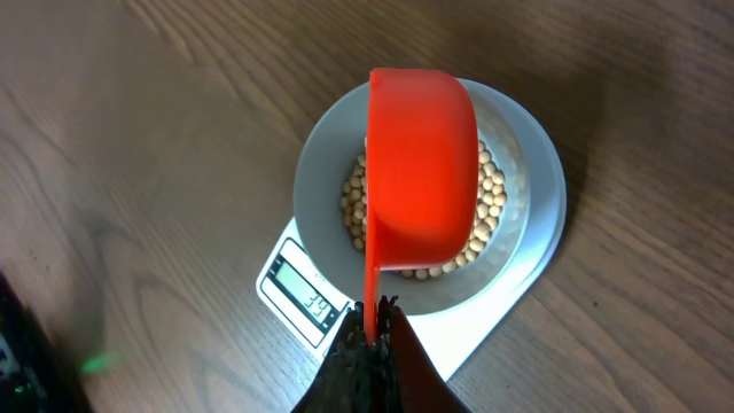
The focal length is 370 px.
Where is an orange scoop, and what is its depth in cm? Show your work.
Location: (421, 122)
Endpoints: (367, 206), (475, 208)
Span in pixels = √((475 - 367)² + (208 - 206)²) = 108 px
Actual span ≈ 2.8 cm
Distance = focal length · actual span / span in pixels = 370 · 2.8 / 108 = 9.6 cm
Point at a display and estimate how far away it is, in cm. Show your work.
Location: (310, 298)
Endpoints: (279, 270), (326, 317)
Span in pixels = √((326 - 279)² + (317 - 270)²) = 66 px
Actual span ≈ 5.1 cm
Distance = focal length · actual span / span in pixels = 370 · 5.1 / 66 = 28.6 cm
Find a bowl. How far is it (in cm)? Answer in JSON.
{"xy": [335, 143], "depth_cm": 21.4}
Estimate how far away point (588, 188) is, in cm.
22.2
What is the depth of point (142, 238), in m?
0.376
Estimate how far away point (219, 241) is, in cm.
33.5
